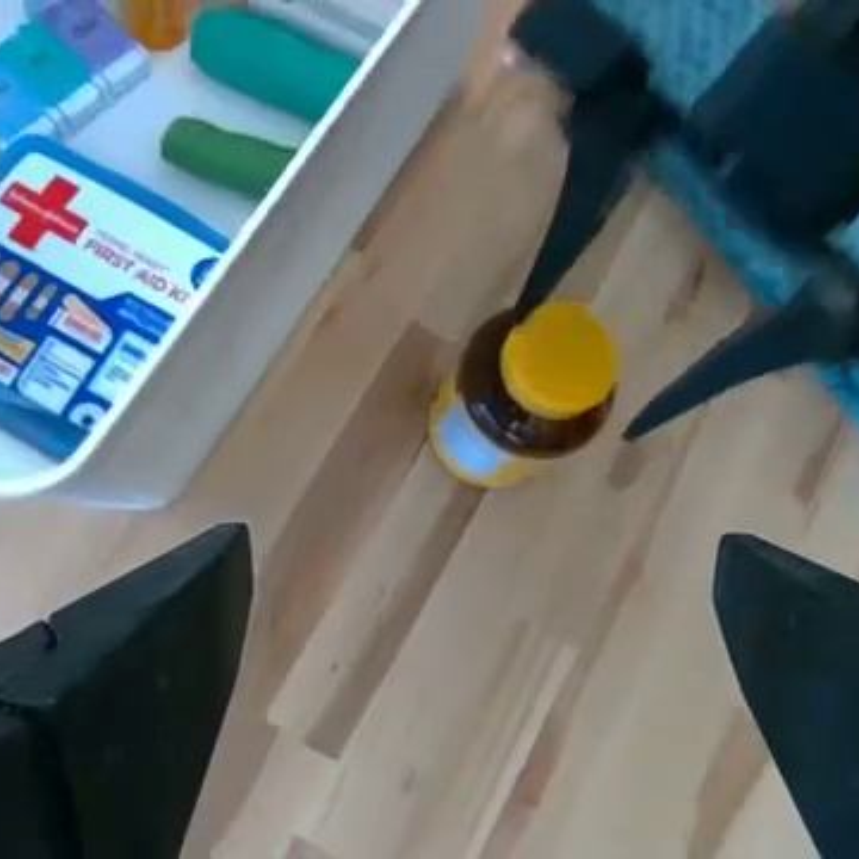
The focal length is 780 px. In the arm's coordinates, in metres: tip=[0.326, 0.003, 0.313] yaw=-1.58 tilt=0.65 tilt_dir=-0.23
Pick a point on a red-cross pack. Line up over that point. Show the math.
Red-cross pack: pixel (39, 285)
Going straight down, the gripper lands at: (352, 636)
Error right in the picture ≈ -0.162 m
Error up in the picture ≈ 0.166 m
Picture right, in the arm's axes = (cos(yaw), sin(yaw)) = (cos(-1.58), sin(-1.58)) = (-0.009, -1.000)
Picture up, in the arm's axes = (-sin(yaw), cos(yaw)) = (1.000, -0.009)
Move = error right × picture right + error up × picture up = -0.162 × (-0.009, -1.000) + 0.166 × (1.000, -0.009) = (0.167, 0.161) m
Target = tip + move = (0.326, 0.003) + (0.167, 0.161) = (0.493, 0.164) m
Length of the move = √(0.167² + 0.161²) = 0.232 m
Lined up before the move (within 0.02 m)? 0.232 ≥ 0.02, so no
